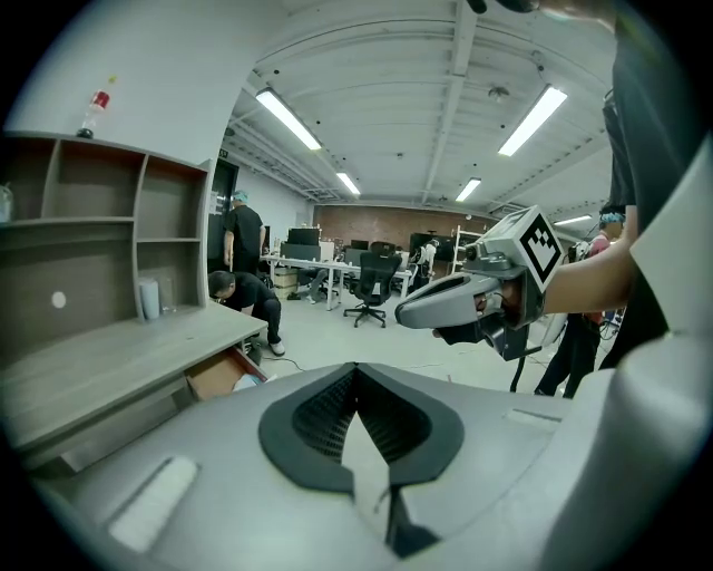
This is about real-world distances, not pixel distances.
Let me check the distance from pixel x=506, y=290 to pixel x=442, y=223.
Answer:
About 5.14 m
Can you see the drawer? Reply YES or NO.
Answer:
YES
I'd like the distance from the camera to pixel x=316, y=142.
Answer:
About 1.91 m
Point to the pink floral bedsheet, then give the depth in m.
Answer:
Pink floral bedsheet not visible
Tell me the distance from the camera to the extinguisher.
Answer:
No extinguisher visible
